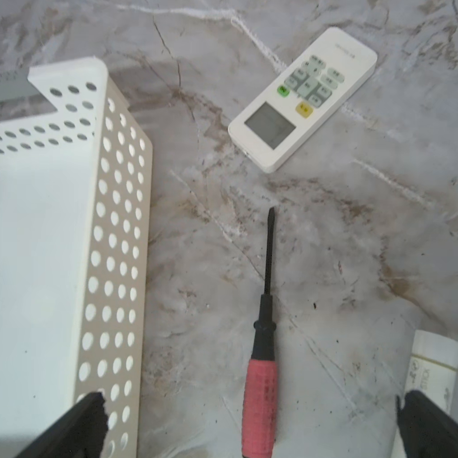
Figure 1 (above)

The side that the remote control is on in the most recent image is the right.
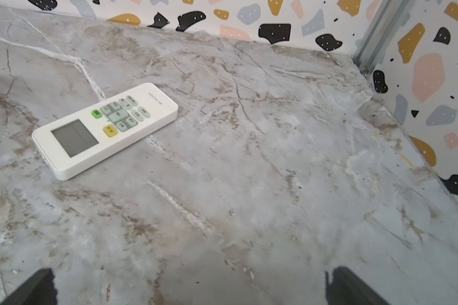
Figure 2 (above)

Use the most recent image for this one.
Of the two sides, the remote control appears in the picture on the left.
